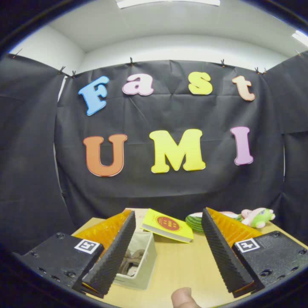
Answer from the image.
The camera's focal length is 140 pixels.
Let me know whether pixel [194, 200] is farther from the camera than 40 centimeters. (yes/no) Yes.
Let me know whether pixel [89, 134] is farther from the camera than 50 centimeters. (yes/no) Yes.
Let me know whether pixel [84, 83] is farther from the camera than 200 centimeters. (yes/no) No.
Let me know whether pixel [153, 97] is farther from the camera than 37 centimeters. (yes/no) Yes.
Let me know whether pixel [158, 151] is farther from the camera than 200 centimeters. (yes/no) No.
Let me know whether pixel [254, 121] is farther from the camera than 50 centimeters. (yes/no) Yes.
